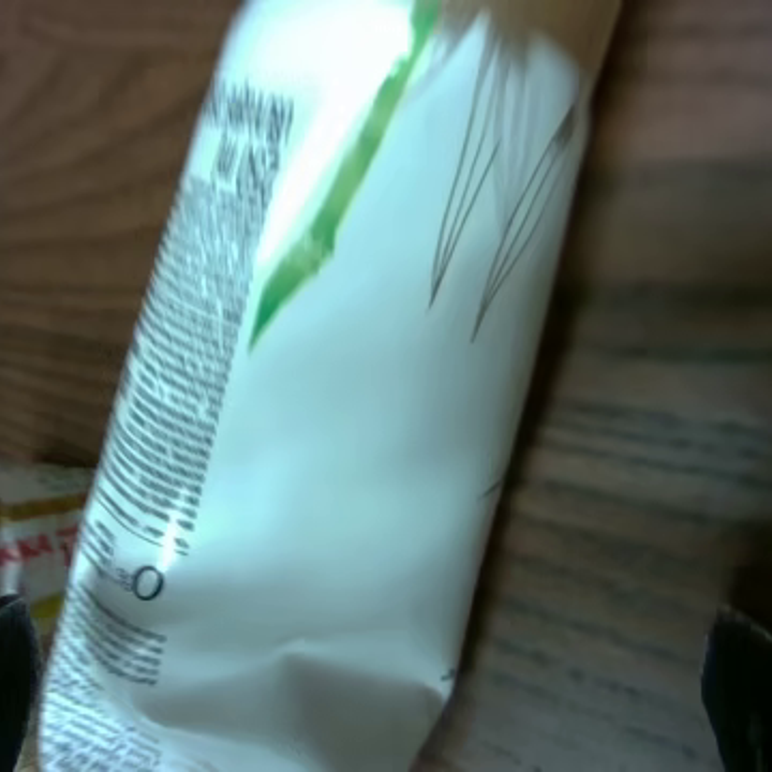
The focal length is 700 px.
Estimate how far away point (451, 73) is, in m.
0.078
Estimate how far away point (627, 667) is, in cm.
10.8
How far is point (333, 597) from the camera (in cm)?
9.9
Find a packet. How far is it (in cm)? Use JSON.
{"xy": [327, 374], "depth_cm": 8.9}
